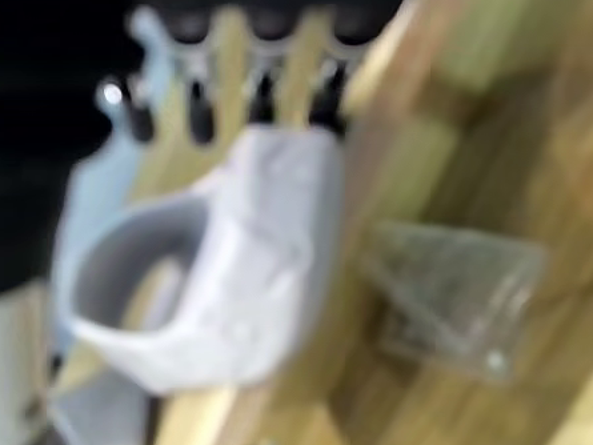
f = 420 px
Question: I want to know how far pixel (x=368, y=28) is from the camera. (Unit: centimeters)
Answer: Roughly 9.1 cm.

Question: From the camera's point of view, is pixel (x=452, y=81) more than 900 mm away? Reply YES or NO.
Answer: NO.

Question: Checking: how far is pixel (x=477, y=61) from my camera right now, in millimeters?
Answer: Roughly 473 mm.

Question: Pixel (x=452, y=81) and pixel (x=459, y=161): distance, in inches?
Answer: Roughly 3.4 in.

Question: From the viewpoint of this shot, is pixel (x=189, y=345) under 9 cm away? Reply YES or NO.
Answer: NO.

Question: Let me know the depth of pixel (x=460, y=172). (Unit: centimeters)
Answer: Roughly 45.7 cm.

